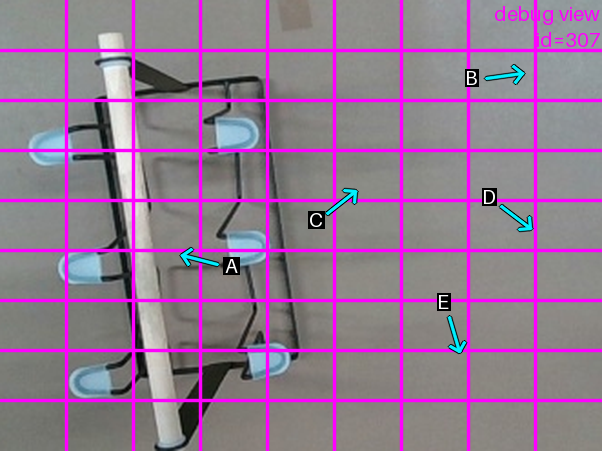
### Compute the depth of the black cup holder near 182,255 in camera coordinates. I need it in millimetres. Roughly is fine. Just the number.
572

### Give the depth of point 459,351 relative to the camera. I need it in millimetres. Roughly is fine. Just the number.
567

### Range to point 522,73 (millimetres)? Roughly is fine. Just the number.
543

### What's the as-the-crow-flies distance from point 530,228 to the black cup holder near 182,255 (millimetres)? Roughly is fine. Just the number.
279

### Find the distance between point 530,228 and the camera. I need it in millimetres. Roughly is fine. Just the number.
555

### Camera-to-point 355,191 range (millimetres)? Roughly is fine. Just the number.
559

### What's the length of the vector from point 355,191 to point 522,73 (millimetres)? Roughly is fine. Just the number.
159

